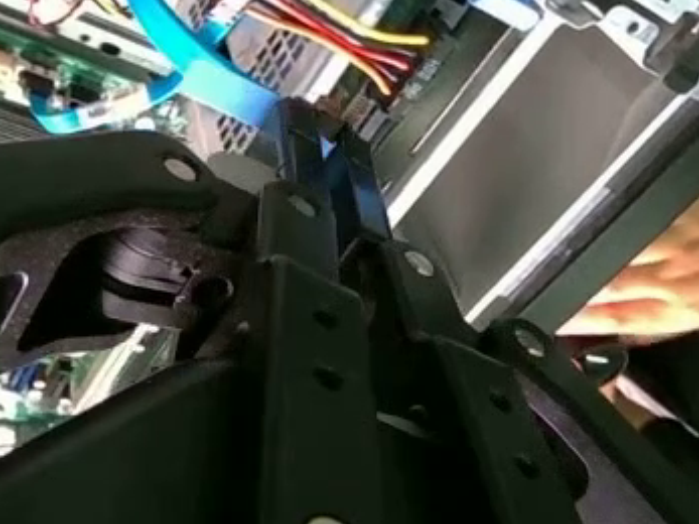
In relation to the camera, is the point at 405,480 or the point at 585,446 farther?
the point at 585,446

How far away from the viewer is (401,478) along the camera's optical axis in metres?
0.089

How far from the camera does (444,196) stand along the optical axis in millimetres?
312

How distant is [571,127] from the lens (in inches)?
10.35

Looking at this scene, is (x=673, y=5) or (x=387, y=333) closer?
(x=387, y=333)

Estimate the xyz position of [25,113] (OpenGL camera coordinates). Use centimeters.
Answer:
(-13.7, 6.2, -32.1)

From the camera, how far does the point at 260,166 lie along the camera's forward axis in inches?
5.49

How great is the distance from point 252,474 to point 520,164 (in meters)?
0.225

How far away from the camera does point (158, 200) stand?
0.337 ft

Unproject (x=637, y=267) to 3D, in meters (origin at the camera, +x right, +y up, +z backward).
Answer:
(0.165, -0.002, -0.481)

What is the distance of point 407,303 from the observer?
0.119 m

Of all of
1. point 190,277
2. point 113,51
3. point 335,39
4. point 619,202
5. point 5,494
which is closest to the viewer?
point 5,494

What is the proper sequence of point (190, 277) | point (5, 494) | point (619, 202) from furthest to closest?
point (619, 202) → point (190, 277) → point (5, 494)

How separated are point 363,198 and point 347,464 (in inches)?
2.90

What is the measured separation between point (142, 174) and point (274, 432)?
1.79 inches

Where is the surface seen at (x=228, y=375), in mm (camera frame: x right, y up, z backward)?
(-14, -13, -89)

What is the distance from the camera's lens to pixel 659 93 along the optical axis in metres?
0.218

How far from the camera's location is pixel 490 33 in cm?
19.6

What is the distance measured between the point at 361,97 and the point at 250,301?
116 millimetres

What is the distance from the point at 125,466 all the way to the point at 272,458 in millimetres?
13

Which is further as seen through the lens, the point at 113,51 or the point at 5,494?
the point at 113,51

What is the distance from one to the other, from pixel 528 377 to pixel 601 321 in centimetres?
39.8

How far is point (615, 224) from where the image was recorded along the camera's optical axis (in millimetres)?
228
